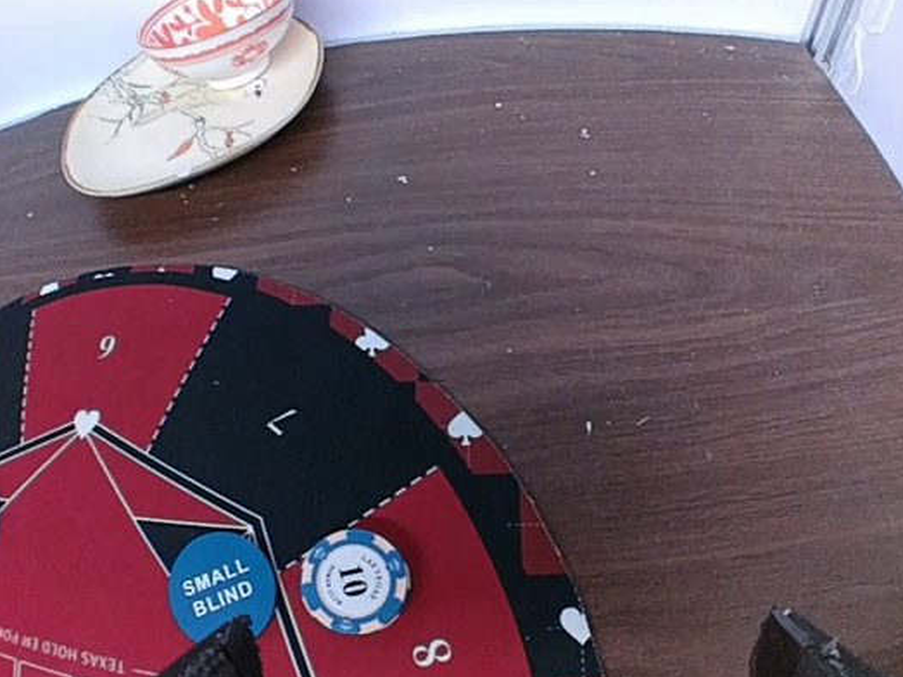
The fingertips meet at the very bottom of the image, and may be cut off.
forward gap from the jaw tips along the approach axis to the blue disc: 8.3 centimeters.
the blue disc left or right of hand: Left.
